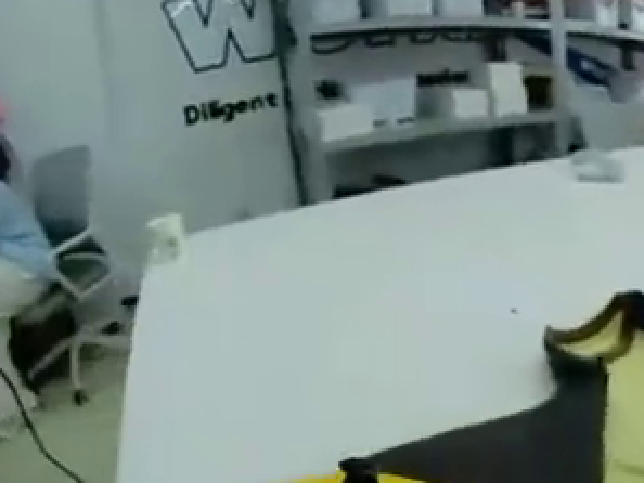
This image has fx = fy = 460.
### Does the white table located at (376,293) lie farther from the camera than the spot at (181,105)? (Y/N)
N

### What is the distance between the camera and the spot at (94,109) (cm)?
207.9 cm or so.

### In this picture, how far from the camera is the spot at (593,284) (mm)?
The depth is 553 mm.

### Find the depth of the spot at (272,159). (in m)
It's roughly 2.643 m from the lens.

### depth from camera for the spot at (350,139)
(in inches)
Maybe 83.3 in.

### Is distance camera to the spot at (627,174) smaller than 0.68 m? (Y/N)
N

